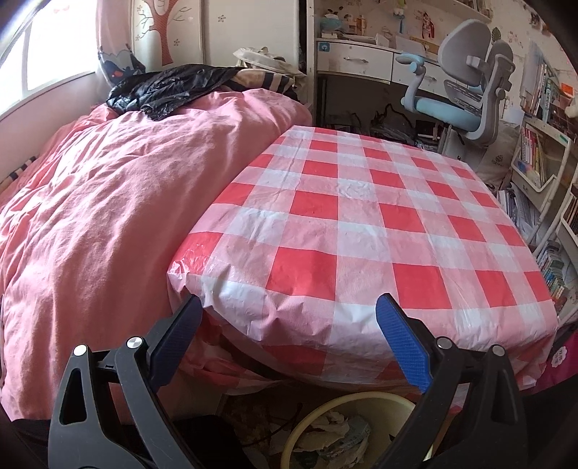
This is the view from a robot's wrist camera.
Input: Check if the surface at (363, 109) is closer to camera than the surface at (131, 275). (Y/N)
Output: N
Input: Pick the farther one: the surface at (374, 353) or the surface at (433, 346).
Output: the surface at (374, 353)
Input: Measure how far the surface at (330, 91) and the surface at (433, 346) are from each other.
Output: 1.805 m
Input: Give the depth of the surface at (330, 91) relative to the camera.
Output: 1.436 m
